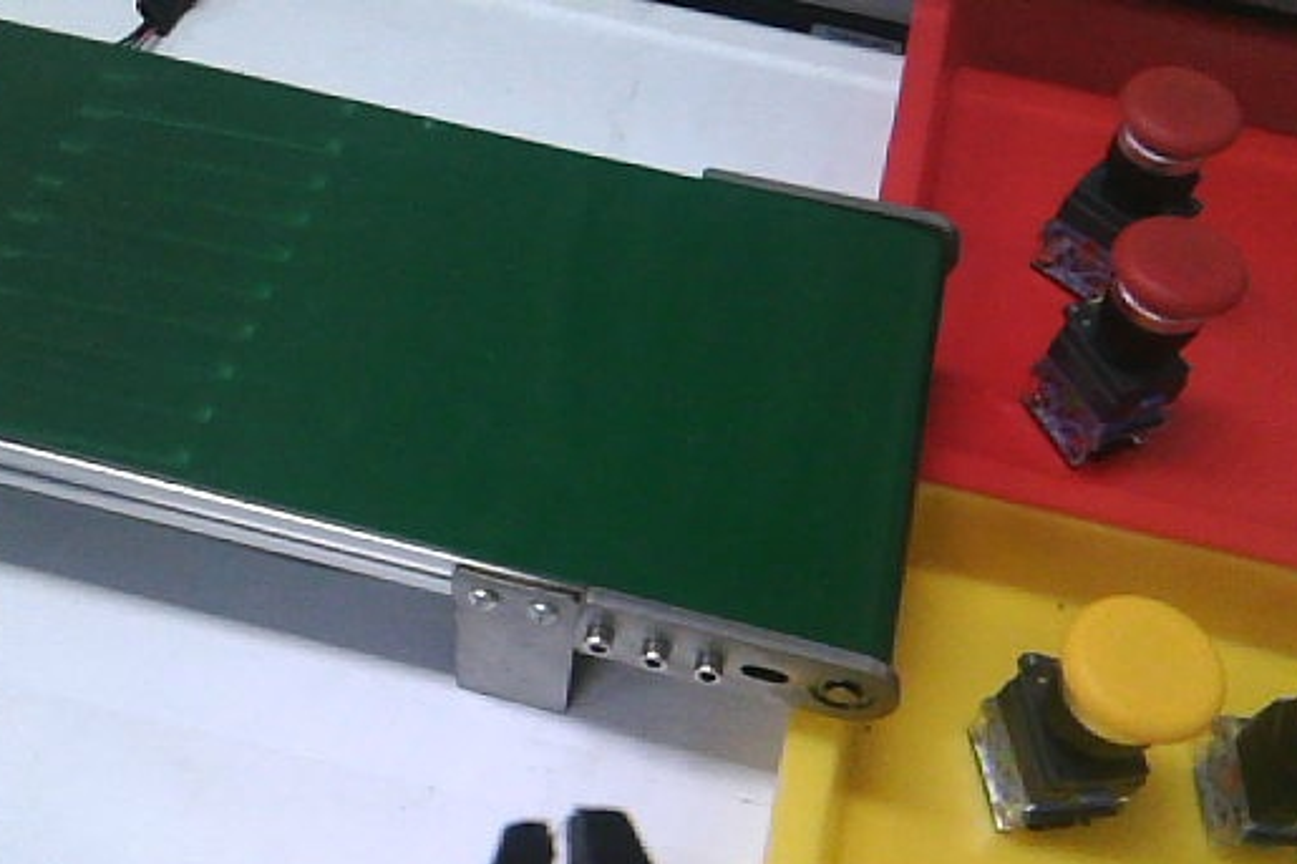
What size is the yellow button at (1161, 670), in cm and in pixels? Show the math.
Physical size ≈ 3.7 cm
Edges: (1064, 670), (1222, 670)
Apparent size = 1222 - 1064 = 158 px
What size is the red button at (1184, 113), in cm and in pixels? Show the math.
Physical size ≈ 3.6 cm
Edges: (1124, 113), (1240, 113)
Apparent size = 1240 - 1124 = 116 px
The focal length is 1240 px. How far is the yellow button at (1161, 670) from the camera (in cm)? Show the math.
Distance = focal length · physical size / apparent size = 1240 · 3.7 / 158 = 29.0 cm
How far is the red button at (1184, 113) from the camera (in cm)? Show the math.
Distance = focal length · physical size / apparent size = 1240 · 3.6 / 116 = 38.5 cm
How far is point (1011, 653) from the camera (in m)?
0.379
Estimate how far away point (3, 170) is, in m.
0.364
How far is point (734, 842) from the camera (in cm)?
34.6
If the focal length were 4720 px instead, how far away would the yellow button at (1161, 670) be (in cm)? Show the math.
Distance = focal length · physical size / apparent size = 4720 · 3.7 / 158 = 110.5 cm
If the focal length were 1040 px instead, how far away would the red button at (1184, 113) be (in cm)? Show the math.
Distance = focal length · physical size / apparent size = 1040 · 3.6 / 116 = 32.3 cm
